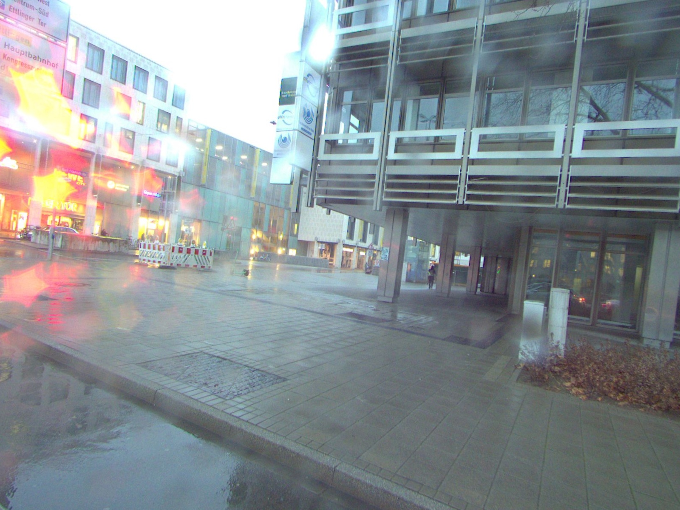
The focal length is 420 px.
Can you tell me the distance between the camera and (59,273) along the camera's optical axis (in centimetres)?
1251

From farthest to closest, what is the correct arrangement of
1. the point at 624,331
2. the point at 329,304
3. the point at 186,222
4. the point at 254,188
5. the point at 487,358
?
the point at 254,188 > the point at 186,222 > the point at 624,331 > the point at 329,304 > the point at 487,358

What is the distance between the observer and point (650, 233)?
42.8ft

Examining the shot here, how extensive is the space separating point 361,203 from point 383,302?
3.30 meters

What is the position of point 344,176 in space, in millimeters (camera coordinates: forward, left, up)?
(14752, -184, 2638)

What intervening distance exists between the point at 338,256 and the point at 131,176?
35.8 meters

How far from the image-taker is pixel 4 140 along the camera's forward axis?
40683 millimetres

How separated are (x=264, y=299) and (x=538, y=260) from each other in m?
14.5

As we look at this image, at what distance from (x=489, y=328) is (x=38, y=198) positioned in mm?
44956

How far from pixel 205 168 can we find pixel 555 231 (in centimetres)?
5400

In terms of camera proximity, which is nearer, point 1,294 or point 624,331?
point 1,294

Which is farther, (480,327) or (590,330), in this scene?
(590,330)

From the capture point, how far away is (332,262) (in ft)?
262

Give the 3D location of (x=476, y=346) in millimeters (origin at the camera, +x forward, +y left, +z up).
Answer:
(8201, -2686, -1726)

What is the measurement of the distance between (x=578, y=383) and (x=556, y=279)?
9041mm

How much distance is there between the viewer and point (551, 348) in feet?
21.7

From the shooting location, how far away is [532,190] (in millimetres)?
11878

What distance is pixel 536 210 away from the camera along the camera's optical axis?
1179cm

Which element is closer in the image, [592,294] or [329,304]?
[329,304]

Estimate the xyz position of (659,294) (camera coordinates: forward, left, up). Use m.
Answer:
(10.69, -8.14, -0.97)

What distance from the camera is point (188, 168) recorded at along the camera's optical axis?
5847 cm

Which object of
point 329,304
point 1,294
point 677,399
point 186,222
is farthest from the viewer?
point 186,222

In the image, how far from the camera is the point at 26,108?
9.98m
